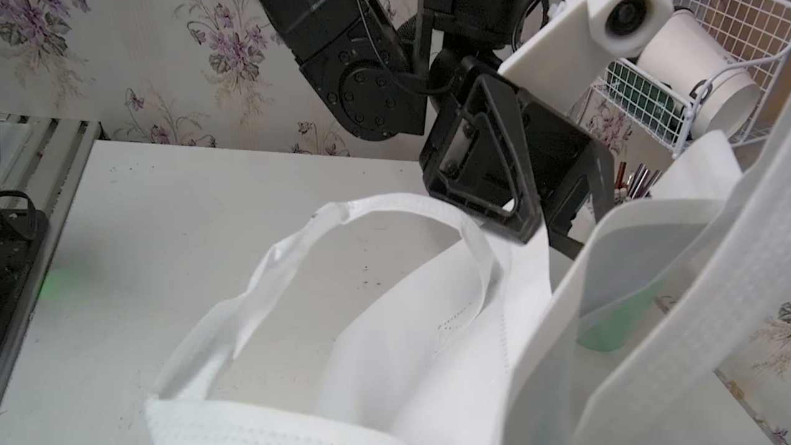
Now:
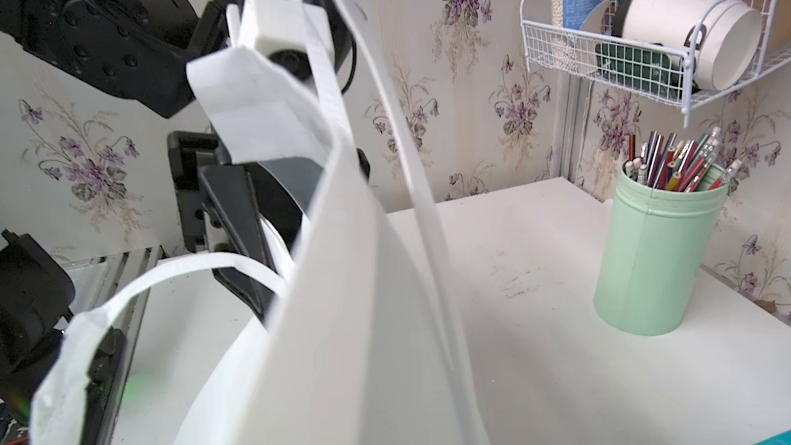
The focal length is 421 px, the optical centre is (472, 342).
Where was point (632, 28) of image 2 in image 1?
[647, 61]
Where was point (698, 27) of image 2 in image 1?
[706, 84]
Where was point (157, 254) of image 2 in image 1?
[95, 131]
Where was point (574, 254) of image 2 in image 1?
hidden
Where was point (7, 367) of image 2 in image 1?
out of view
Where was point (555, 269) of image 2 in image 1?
hidden
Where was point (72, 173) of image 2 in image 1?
out of view
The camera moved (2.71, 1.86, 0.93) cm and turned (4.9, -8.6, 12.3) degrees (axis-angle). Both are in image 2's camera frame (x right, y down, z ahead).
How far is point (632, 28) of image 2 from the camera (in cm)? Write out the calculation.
Same point in image 1: (647, 61)
Lens distortion: small, but non-square pixels can throw off triangulation
Depth ≈ 42.0 cm
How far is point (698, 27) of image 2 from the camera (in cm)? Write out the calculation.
Same point in image 1: (706, 84)
Lens distortion: small, but non-square pixels can throw off triangulation
Depth ≈ 37.3 cm
